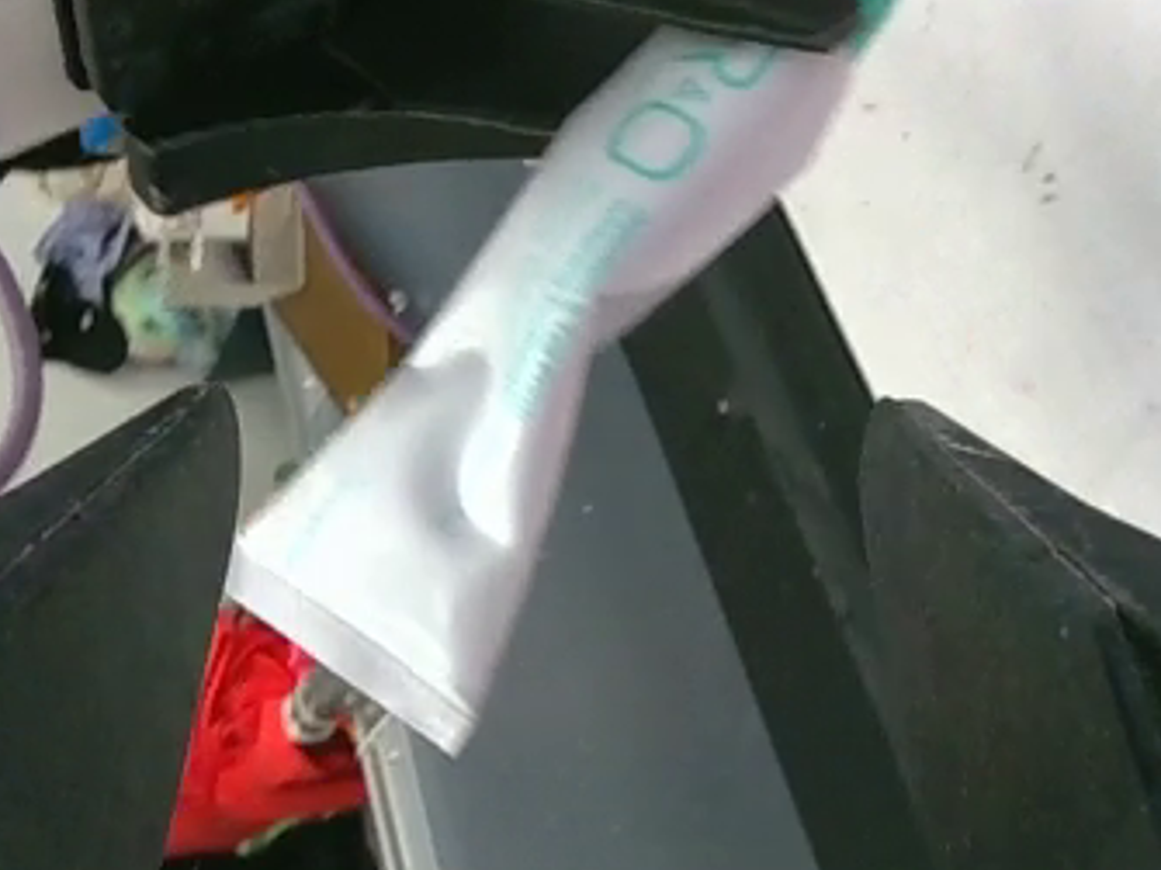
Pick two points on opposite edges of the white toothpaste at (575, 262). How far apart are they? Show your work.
True span: about 12.1 cm
Edges: (336, 669), (707, 39)
Span in the image = sqrt((707 - 336)^2 + (669 - 39)^2) = 731 px
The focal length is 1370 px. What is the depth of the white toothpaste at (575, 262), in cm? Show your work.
Distance from the camera = focal length * true span / span in the image = 1370 * 12.1 / 731 = 22.7 cm
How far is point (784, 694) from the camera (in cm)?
59.3
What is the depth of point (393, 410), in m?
0.23
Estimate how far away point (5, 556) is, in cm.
9.3
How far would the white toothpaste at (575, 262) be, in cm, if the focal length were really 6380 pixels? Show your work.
Distance from the camera = focal length * true span / span in the image = 6380 * 12.1 / 731 = 105.6 cm
